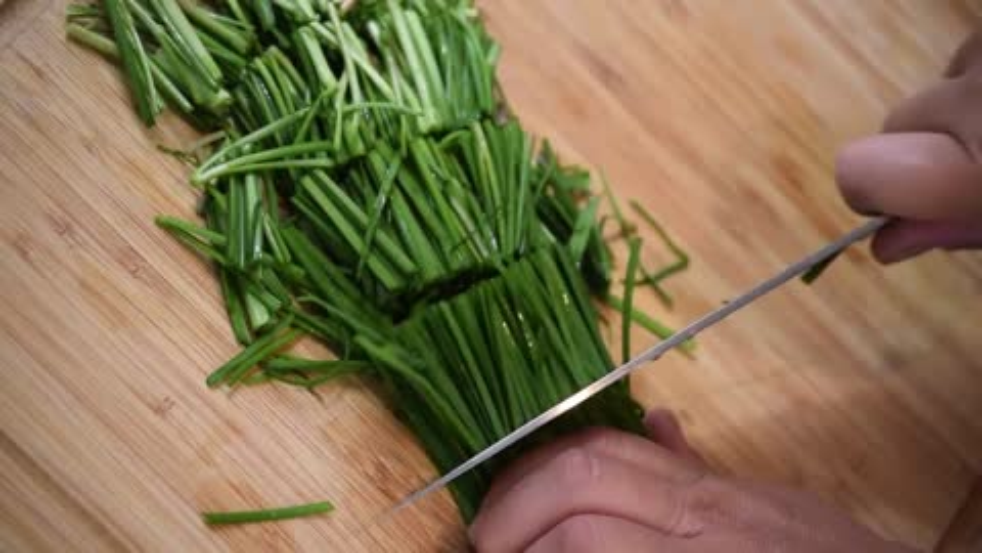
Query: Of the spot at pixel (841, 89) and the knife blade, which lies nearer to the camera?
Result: the knife blade
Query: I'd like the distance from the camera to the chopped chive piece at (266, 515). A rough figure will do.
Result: about 50 cm
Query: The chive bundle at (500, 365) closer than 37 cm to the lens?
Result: nope
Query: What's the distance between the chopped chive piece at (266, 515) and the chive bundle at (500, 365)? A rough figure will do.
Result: about 10 cm
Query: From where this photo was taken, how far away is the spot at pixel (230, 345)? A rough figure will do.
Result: about 52 cm
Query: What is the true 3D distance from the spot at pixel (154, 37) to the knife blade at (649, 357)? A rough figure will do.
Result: about 21 cm
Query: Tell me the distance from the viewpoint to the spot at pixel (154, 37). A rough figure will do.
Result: about 53 cm
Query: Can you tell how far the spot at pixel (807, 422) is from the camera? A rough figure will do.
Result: about 57 cm
